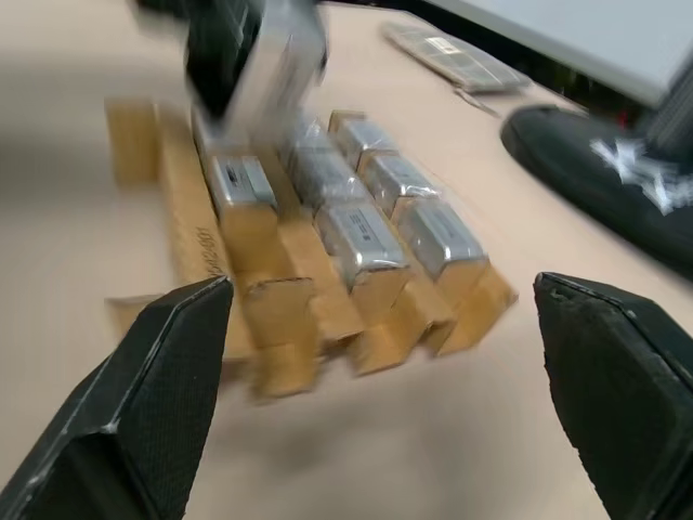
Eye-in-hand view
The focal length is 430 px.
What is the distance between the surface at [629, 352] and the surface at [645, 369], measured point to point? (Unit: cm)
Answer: 0.4
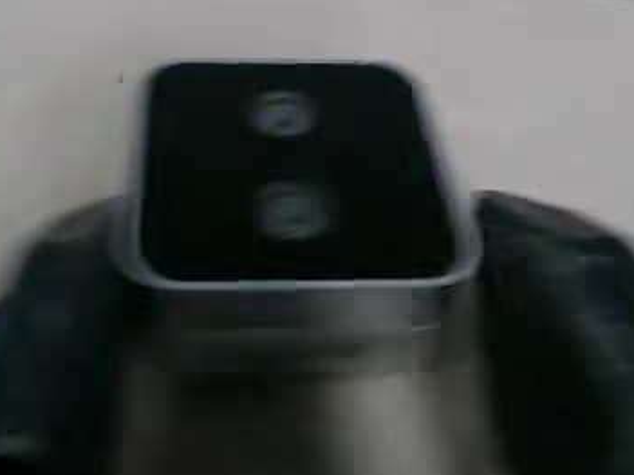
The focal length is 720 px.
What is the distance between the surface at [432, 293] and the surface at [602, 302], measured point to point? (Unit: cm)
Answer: 1.9
